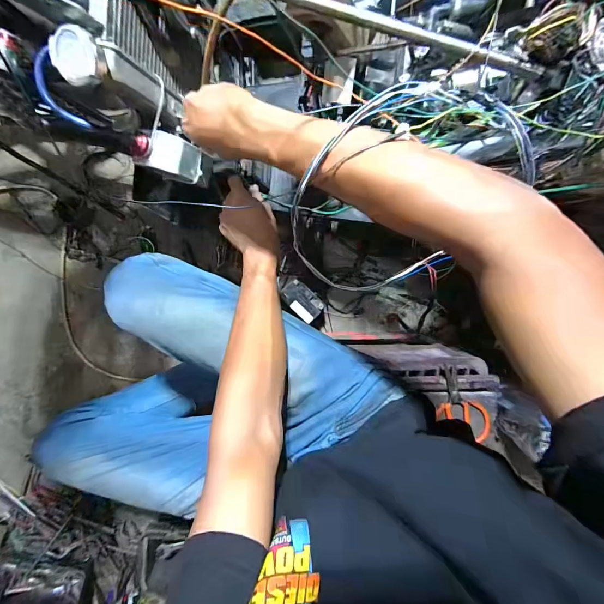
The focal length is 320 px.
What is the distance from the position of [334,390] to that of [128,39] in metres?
0.512

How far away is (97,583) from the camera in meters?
0.968

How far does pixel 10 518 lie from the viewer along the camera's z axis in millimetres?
961

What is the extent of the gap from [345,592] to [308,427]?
228mm

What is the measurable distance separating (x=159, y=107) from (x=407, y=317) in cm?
78.9

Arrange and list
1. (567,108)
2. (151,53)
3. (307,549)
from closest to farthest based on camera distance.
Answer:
(307,549) < (567,108) < (151,53)

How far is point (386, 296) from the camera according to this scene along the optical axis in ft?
3.095

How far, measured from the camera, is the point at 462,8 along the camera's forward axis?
456mm

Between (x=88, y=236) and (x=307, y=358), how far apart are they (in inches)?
30.38

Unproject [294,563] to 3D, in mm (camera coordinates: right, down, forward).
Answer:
(-6, 208, 255)

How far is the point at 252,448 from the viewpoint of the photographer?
0.320m

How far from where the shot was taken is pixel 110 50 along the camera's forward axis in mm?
345

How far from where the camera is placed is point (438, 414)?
0.638 metres

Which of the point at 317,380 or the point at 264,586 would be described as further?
the point at 317,380

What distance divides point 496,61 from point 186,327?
0.448 metres

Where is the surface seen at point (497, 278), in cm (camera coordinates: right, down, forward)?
(13.5, -1.6, 22.2)

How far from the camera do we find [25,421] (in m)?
0.976

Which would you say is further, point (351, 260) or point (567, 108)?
point (351, 260)

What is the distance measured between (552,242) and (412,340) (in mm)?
705

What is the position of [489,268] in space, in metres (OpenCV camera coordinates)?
(0.132, -0.024, 0.225)

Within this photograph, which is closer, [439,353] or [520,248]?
[520,248]

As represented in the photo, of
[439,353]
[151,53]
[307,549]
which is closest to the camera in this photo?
[307,549]

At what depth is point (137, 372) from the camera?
998mm
